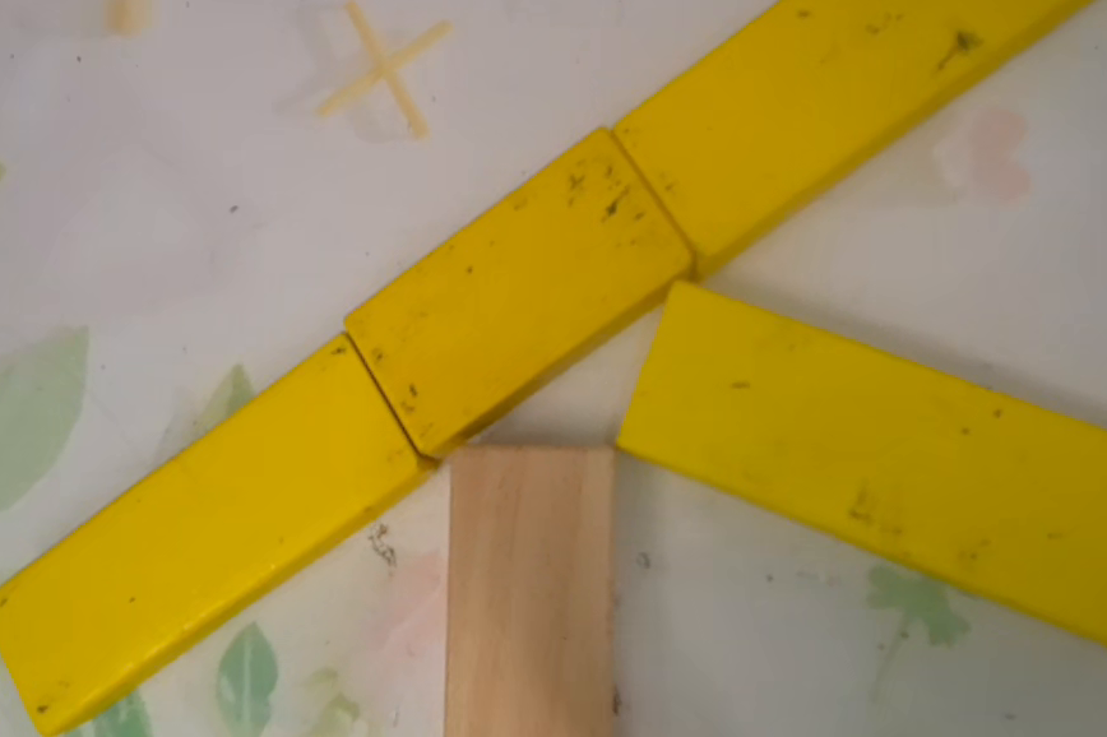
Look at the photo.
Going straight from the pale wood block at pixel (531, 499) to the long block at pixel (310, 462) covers 0.04 m.
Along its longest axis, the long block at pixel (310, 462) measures 0.09 m.
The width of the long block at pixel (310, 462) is 0.03 m.
